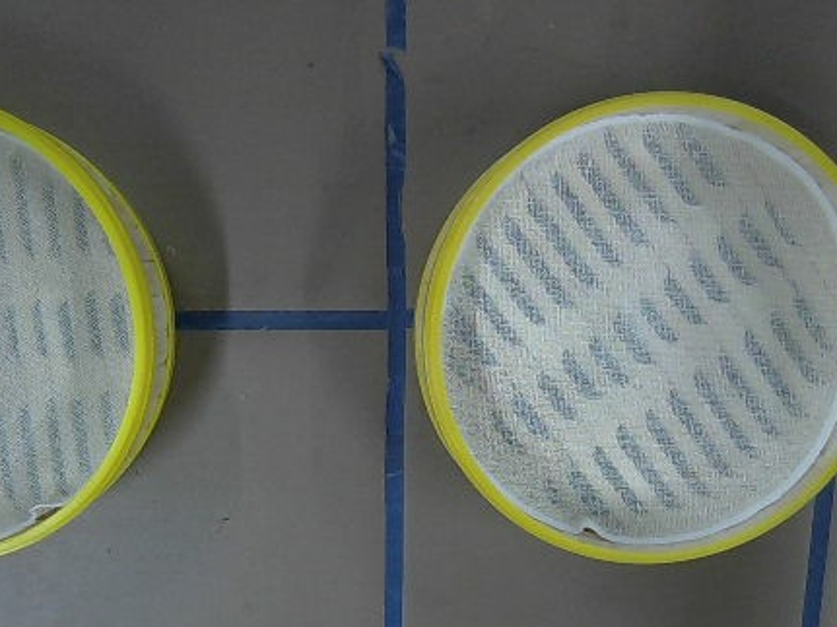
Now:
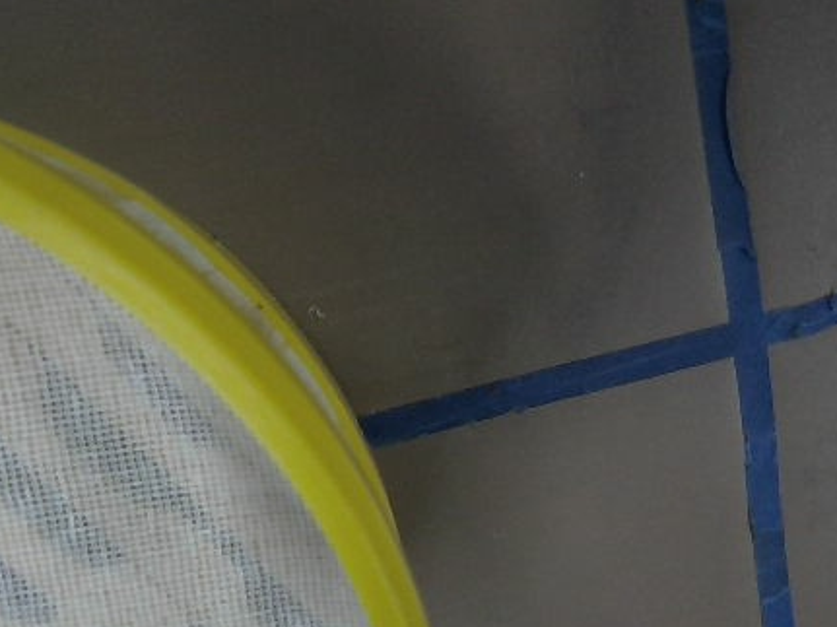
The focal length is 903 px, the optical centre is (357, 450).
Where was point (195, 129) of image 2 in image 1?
[131, 146]
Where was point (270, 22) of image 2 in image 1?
[178, 105]
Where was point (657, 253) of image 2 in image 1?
[353, 263]
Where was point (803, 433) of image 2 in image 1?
[421, 381]
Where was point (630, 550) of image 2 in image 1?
[316, 423]
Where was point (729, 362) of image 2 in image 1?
[384, 331]
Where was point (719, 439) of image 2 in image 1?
[374, 373]
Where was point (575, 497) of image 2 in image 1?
[291, 385]
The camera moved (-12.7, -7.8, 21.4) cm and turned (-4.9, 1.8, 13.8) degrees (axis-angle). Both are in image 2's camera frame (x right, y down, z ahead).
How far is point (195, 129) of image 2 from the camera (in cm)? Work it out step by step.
Match in image 1: (131, 146)
Lens distortion: small
With the camera's turn undone = (131, 146) rotated by (4.9, -1.8, -13.8) degrees = (15, 124)
Disparity in x = 15 - 195 = -180 px
Pixels from centre = 15 - 357 = -342 px
Depth = (focal length * move right - pixels from centre * move ahead) / disparity = (903 * (-12.7) - (-342) * 21.4) / (-180) = (-11468.1 - (-7318.8)) / (-180) = -4149.3 / (-180) = 23.1 cm
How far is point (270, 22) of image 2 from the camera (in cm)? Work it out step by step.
Match in image 1: (178, 105)
Lens distortion: small
With the camera's turn undone = (178, 105) rotated by (4.9, -1.8, -13.8) degrees = (51, 70)
Disparity in x = 51 - 270 = -219 px
Pixels from centre = 51 - 357 = -306 px
Depth = (focal length * move right - pixels from centre * move ahead) / disparity = (903 * (-12.7) - (-306) * 21.4) / (-219) = (-11468.1 - (-6548.4)) / (-219) = -4919.7 / (-219) = 22.5 cm
